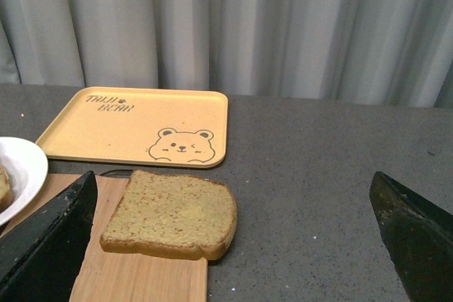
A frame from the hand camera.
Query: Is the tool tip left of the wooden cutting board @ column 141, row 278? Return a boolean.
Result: false
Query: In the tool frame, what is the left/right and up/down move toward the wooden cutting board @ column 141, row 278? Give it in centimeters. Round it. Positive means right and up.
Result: -7, -25
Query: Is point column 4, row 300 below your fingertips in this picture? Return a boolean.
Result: true
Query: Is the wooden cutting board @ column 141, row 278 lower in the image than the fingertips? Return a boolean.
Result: true
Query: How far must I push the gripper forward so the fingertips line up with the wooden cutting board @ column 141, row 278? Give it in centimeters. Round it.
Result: 13
